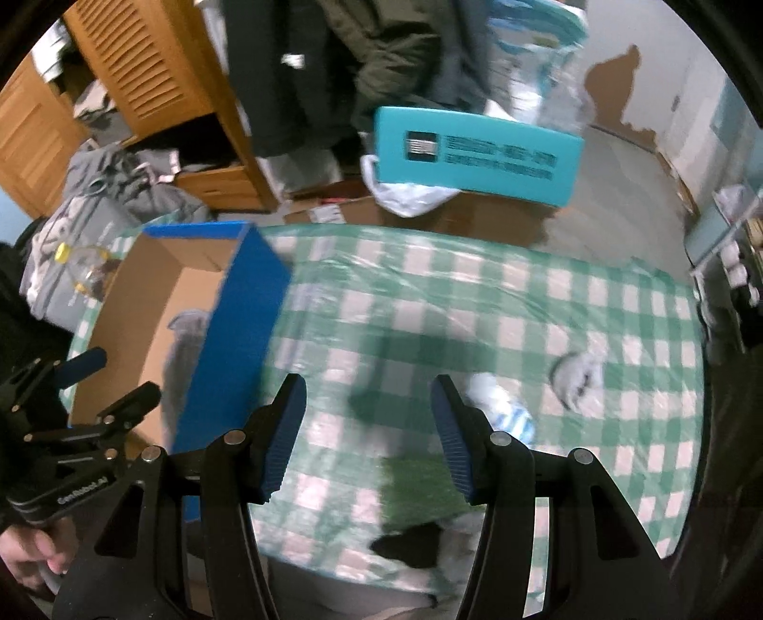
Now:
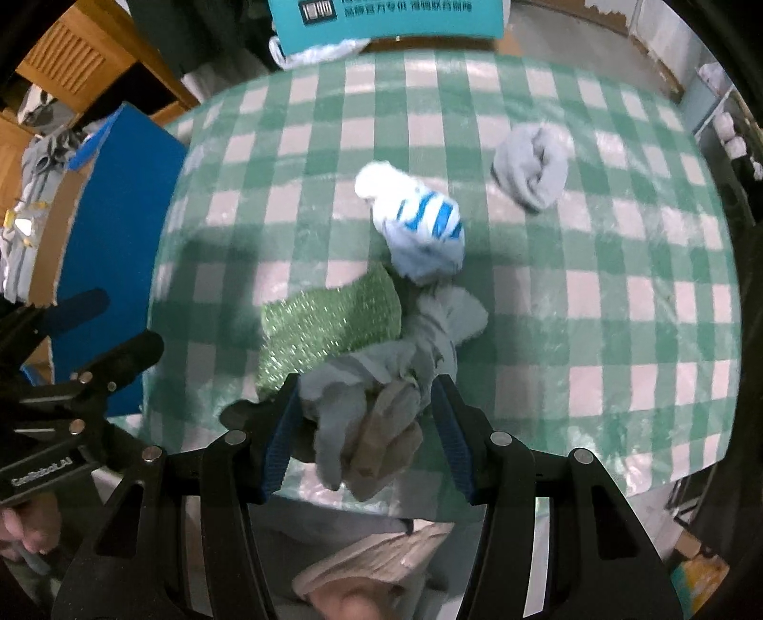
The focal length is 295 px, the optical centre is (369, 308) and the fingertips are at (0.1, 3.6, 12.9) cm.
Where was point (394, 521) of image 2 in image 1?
[419, 597]
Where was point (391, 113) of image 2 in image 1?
[488, 313]
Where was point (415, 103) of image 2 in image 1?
[507, 305]
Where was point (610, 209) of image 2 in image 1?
[618, 399]
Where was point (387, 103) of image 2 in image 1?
[486, 301]
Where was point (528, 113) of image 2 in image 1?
[582, 322]
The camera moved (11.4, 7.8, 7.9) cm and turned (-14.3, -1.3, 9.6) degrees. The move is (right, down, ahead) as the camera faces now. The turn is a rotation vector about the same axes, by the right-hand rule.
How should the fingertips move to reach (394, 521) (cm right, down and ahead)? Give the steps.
Same point in image 1: (419, 597)
Lens distortion: too large to triangulate
Estimated depth ≈ 25.3 cm
Right of the camera ≈ 2.7 cm
Down from the camera ≈ 22.7 cm
From the fingertips = (right, down, depth) − fingertips = (2.7, 22.7, 25.3) − (0.1, 3.6, 12.9) = (2.6, 19.1, 12.4) cm
Between the fingers? no
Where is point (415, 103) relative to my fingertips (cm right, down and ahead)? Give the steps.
Same point in image 1: (507, 305)
Lens distortion: too large to triangulate
Estimated depth ≈ 21.5 cm
Right of the camera ≈ 4.1 cm
Down from the camera ≈ -18.4 cm
From the fingertips = (right, down, depth) − fingertips = (4.1, -18.4, 21.5) − (0.1, 3.6, 12.9) = (4.0, -22.0, 8.6) cm
Between the fingers? no
